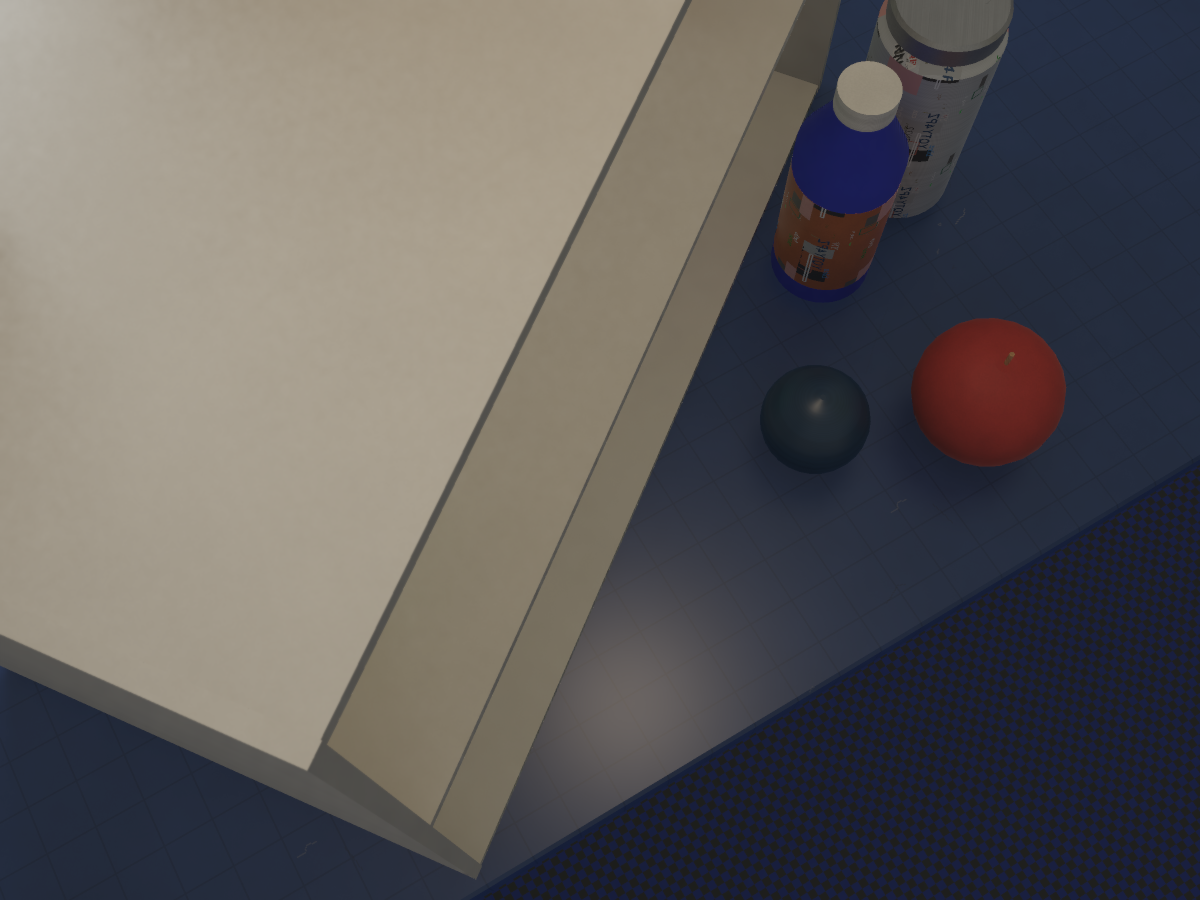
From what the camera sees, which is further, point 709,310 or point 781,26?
point 709,310

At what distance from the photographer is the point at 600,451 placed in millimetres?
507

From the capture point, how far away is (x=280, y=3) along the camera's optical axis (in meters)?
0.356

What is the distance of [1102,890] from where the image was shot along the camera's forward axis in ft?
4.756

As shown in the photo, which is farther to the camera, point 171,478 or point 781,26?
point 781,26

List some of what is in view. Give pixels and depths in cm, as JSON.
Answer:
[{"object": "ball", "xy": [815, 419], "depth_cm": 65.5}]

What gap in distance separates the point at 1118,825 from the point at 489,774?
108.3 centimetres

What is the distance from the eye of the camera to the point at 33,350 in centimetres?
31.8

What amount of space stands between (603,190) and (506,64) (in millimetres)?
200

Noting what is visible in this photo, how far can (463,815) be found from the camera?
24.88 inches

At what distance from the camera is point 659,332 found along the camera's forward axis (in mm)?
726

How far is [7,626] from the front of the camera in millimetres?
293

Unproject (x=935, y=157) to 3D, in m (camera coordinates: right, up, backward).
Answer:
(0.178, 0.155, -0.698)

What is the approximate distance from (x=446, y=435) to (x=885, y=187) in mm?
393

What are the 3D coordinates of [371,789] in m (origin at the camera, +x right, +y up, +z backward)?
(-0.060, -0.089, -0.345)

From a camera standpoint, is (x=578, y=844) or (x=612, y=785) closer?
(x=612, y=785)

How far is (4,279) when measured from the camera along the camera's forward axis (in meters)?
0.326

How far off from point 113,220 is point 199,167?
25 mm
